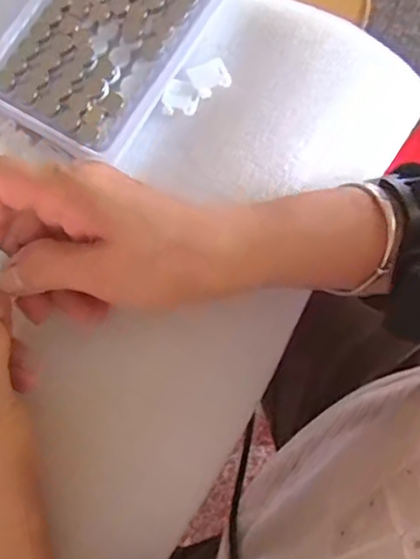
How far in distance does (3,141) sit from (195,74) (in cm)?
11.5

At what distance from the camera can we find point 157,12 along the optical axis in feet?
1.117

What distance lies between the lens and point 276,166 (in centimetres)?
33.4

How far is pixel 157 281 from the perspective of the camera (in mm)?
245

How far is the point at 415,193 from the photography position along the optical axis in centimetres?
28.7

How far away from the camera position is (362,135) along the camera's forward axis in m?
0.353

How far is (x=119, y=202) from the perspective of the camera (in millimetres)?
249

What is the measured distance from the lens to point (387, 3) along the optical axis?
1.241m

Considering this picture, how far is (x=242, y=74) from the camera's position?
34.5 cm

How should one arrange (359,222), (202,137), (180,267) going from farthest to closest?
(202,137)
(359,222)
(180,267)

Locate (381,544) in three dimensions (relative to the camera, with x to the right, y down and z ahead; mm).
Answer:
(64, 100, 219)

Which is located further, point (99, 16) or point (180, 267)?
point (99, 16)

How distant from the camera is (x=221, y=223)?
0.859 ft

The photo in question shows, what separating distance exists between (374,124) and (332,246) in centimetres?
11.2

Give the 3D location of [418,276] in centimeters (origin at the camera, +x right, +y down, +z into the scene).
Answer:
(8.8, 0.1, 26.8)

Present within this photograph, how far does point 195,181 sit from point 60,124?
0.080m

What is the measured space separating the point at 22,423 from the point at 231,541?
20.9cm

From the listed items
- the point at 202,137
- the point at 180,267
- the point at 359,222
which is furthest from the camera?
the point at 202,137

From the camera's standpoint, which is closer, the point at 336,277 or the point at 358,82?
the point at 336,277

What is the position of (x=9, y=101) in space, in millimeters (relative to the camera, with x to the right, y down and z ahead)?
(-113, -98, 325)

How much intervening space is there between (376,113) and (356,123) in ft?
0.048

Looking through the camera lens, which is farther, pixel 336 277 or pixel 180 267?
pixel 336 277

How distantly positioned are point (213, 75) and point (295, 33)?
51 millimetres
